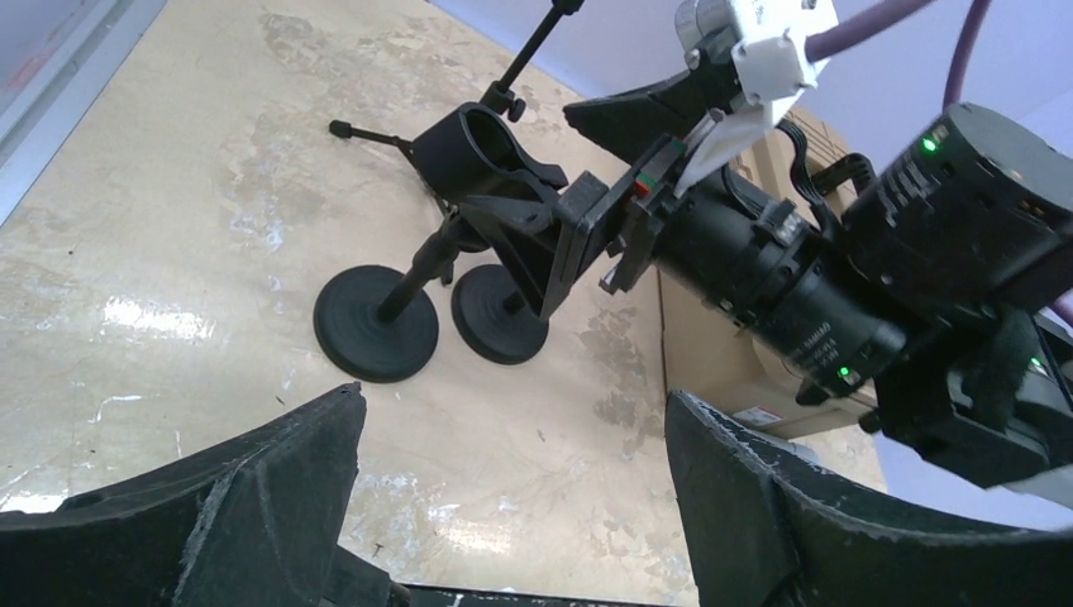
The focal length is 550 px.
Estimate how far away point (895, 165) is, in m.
0.191
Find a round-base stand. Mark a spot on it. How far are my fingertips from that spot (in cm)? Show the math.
Where the fingertips would meet: pixel (515, 397), depth ≈ 14.8 cm
Round-base stand: pixel (504, 334), depth ≈ 54.3 cm
Forward = object depth − fingertip depth = 54.3 − 14.8 = 39.5 cm
Right of the fingertips ≈ -3.3 cm
Down from the fingertips ≈ 0.2 cm
Total distance = √(forward² + right² + down²) = √(39.5² + (-3.3)² + 0.2²) = 39.6 cm
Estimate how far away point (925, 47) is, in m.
0.798
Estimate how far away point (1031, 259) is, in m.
0.179
